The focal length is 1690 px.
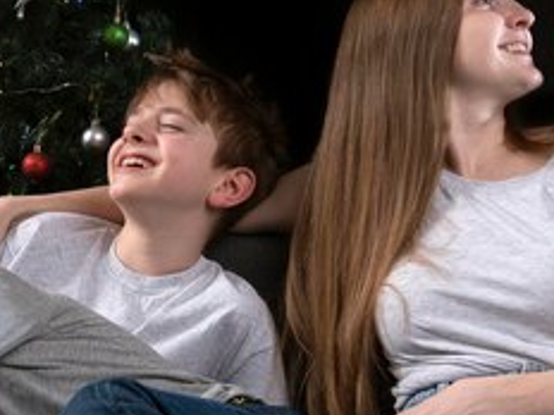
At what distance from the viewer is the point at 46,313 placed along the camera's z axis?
2.28 m

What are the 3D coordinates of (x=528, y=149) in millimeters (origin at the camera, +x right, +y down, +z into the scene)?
(378, -88, 2515)

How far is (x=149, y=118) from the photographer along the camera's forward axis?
265 cm

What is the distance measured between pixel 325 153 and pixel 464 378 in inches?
17.9

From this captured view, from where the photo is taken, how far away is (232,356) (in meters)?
2.55

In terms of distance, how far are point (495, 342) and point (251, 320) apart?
16.7 inches

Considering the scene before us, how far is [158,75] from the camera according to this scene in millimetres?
2739

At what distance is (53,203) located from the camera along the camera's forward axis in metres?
2.74

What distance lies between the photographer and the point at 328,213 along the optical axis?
250cm

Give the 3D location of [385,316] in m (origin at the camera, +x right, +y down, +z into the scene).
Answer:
(0.15, 0.15, 2.36)

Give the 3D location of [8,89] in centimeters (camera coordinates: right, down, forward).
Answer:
(-56, -25, 359)

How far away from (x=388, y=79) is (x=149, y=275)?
486 mm

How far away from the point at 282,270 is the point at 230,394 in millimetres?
520

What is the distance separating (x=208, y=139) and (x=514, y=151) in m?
0.48

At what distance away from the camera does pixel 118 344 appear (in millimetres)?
2312

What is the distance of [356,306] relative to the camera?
239cm

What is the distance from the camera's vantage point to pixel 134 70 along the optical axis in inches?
142
